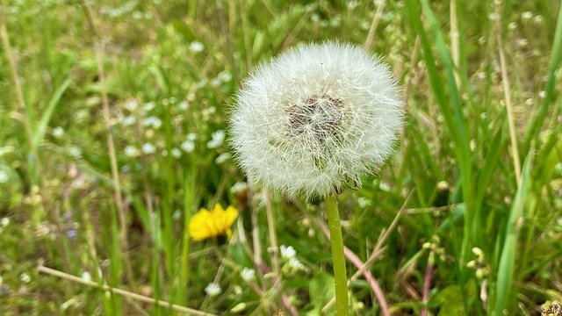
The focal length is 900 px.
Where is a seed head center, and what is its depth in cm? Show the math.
Location: (315, 117)
Edges: (289, 124), (342, 109)
Apparent size = √((342 - 289)² + (124 - 109)²) = 55 px
True size ≈ 1.6 cm
Distance from the camera = focal length × true size / apparent size = 900 × 1.6 / 55 = 26.2 cm
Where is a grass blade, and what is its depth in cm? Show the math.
Location: (49, 113)
Edges: (32, 146), (67, 78)
Apparent size = √((67 - 32)² + (146 - 78)²) = 76 px
True size ≈ 3.9 cm
Distance from the camera = focal length × true size / apparent size = 900 × 3.9 / 76 = 46.2 cm
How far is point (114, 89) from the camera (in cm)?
61.8
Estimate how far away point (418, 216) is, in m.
0.376
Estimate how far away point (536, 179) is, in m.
0.361
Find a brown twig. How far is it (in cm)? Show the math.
Location: (507, 102)
Edges: (497, 5), (518, 186)
Apparent size = √((518 - 497)² + (186 - 5)²) = 182 px
True size ≈ 7.0 cm
Distance from the camera = focal length × true size / apparent size = 900 × 7.0 / 182 = 34.6 cm
